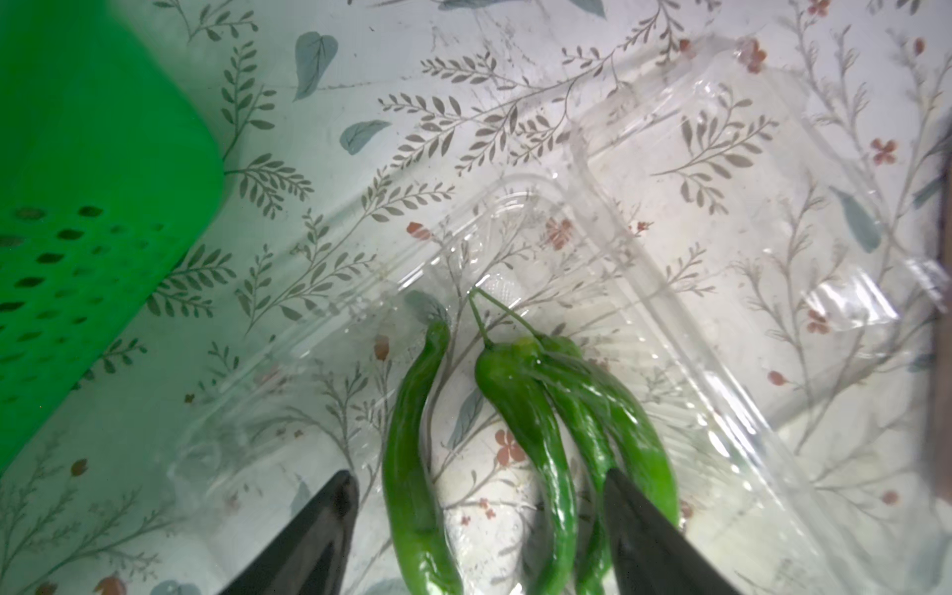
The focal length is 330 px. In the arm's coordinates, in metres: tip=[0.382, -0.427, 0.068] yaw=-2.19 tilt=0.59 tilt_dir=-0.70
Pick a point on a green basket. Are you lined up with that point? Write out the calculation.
Green basket: at (84, 246)
Going straight down, the gripper lands at: (468, 437)
Offset right in the picture ≈ -0.111 m
Offset up in the picture ≈ 0.063 m
Picture right, in the arm's axes = (cos(yaw), sin(yaw)) = (cos(-2.19), sin(-2.19)) = (-0.580, -0.814)
Picture up, in the arm's axes = (-sin(yaw), cos(yaw)) = (0.814, -0.580)
Move = offset right * picture right + offset up * picture up = -0.111 * (-0.580, -0.814) + 0.063 * (0.814, -0.580) = (0.116, 0.054) m
Target = tip + move = (0.382, -0.427) + (0.116, 0.054) = (0.498, -0.373) m
Length of the move = sqrt(0.116^2 + 0.054^2) = 0.128 m
Lined up (within 0.02 m)? 0.128 >= 0.02, so no
